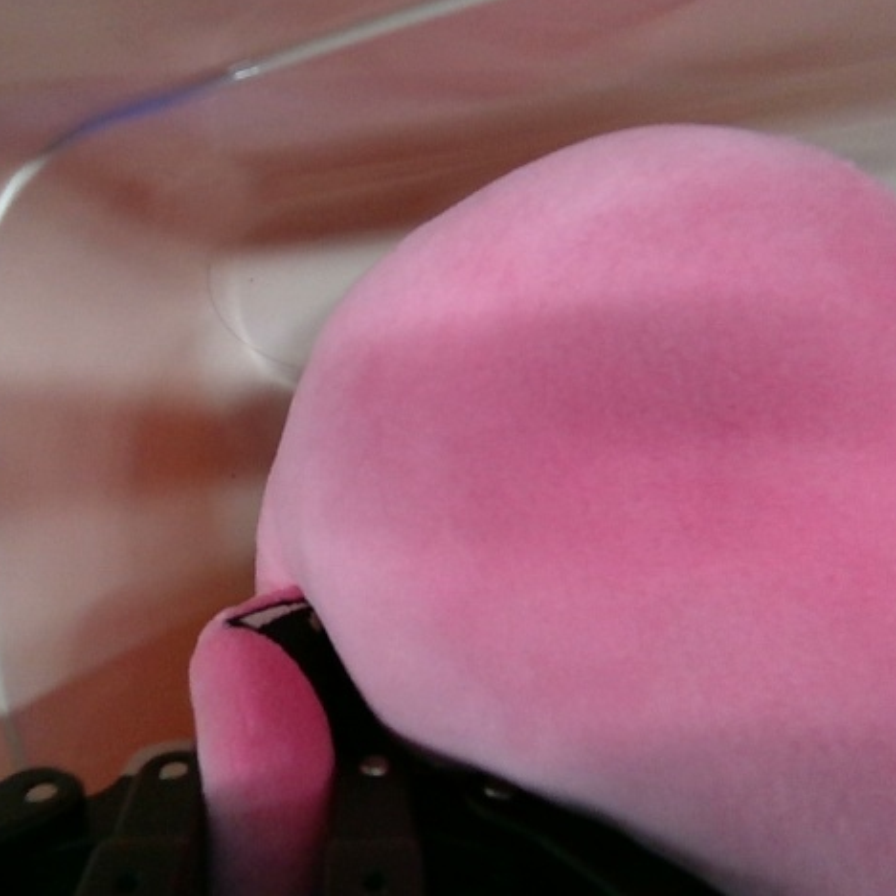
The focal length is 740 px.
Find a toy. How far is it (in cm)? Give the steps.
Location: (607, 512)
Opposite edges: (600, 138), (600, 812)
Size in the image = 812 - 138 = 674 px
Physical size ≈ 9.4 cm
Distance from the camera = focal length * physical size / size in the image = 740 * 9.4 / 674 = 10.3 cm
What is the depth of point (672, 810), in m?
0.09
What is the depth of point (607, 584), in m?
0.10
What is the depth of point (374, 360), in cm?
11.5
